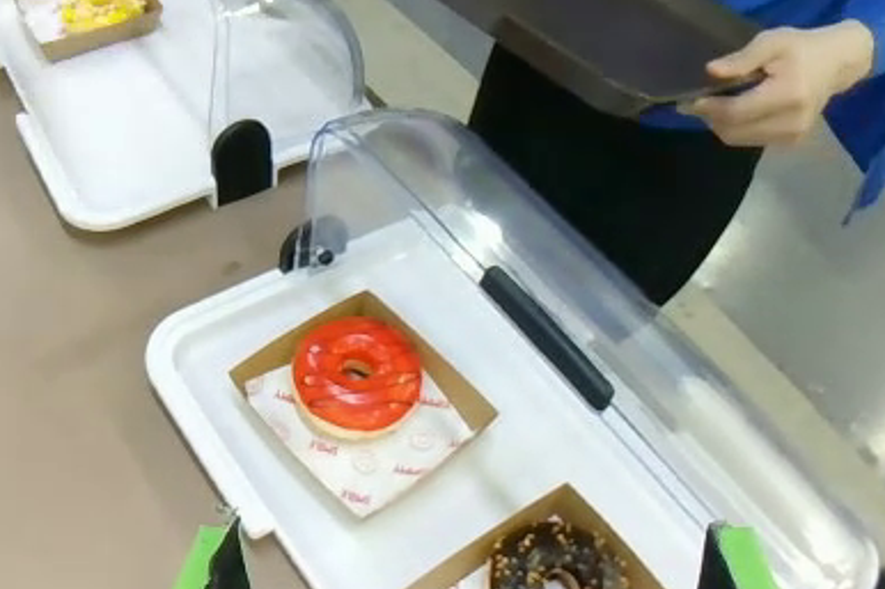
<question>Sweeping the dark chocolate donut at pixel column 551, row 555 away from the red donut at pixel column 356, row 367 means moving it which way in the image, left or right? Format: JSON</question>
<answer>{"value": "right"}</answer>
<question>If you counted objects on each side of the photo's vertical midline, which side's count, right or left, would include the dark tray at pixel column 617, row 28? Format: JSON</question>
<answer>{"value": "right"}</answer>
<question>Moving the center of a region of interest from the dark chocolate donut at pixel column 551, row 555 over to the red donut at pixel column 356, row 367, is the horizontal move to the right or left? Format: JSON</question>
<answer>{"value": "left"}</answer>
